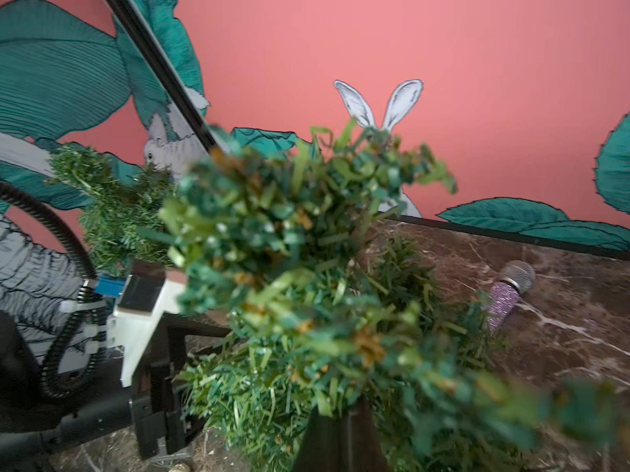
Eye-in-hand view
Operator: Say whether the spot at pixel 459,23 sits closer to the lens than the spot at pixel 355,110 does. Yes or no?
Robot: Yes.
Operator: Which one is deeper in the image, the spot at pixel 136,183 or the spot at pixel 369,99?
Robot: The spot at pixel 369,99.
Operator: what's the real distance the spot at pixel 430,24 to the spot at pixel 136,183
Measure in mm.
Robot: 494mm.
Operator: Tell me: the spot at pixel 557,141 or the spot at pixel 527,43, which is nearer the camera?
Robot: The spot at pixel 527,43.
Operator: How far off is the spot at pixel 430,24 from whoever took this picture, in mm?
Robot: 379mm.
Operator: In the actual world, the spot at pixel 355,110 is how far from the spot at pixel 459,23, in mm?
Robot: 214mm.
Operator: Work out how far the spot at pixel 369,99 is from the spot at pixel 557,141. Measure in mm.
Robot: 316mm.
